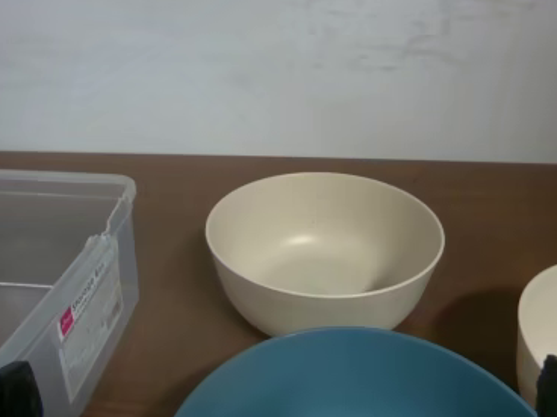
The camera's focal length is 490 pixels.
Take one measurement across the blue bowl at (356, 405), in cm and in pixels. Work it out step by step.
Physical span ~ 15.2 cm
Opposite edges: (183, 404), (525, 404)
Apparent span = 525 - 183 = 342 px
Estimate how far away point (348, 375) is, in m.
0.26
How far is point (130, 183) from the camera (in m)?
0.33
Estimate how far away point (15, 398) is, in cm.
8.8
